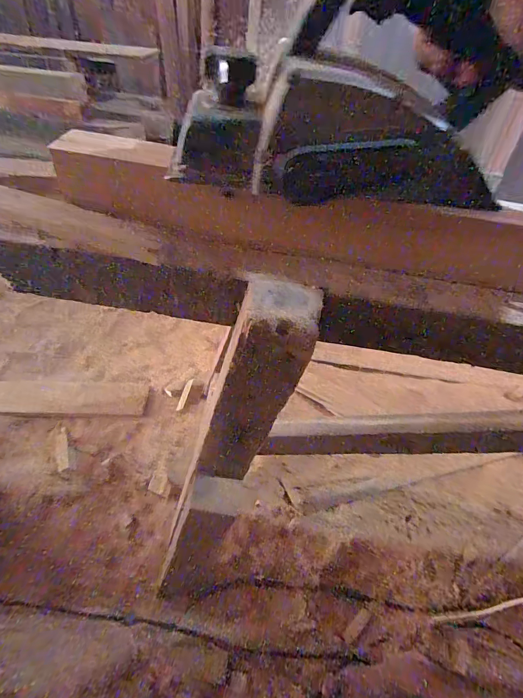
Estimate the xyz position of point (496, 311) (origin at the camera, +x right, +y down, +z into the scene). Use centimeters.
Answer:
(22.3, -3.5, 34.1)

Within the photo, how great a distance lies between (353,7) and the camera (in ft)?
0.816

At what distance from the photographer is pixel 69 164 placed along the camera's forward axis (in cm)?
32.0

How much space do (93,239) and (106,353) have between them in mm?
1076

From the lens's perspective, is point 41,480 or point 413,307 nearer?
point 413,307

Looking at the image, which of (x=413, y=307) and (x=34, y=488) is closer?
(x=413, y=307)

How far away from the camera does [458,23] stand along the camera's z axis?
249 mm

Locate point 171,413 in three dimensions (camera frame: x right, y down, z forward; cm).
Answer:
(-28.2, 20.0, 112.1)

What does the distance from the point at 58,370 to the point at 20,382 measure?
11.7 centimetres

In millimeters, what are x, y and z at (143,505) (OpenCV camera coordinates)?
(-317, 420, 963)

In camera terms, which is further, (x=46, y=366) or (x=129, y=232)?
(x=46, y=366)

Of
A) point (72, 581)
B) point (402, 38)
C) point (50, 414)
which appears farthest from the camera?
point (50, 414)

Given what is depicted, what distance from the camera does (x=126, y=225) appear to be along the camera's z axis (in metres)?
0.338

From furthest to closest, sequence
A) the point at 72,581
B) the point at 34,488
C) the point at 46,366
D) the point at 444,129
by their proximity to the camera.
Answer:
1. the point at 46,366
2. the point at 34,488
3. the point at 72,581
4. the point at 444,129

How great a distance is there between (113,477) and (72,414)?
262 mm

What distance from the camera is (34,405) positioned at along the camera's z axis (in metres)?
1.148

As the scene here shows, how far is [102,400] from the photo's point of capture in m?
1.169

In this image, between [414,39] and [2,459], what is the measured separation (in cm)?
123.6

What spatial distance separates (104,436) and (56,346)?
0.475m

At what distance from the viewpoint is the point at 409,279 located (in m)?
0.341

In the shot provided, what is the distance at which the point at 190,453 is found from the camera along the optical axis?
1.066 meters

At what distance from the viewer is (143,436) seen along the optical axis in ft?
3.566

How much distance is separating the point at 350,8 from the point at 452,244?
0.199 metres
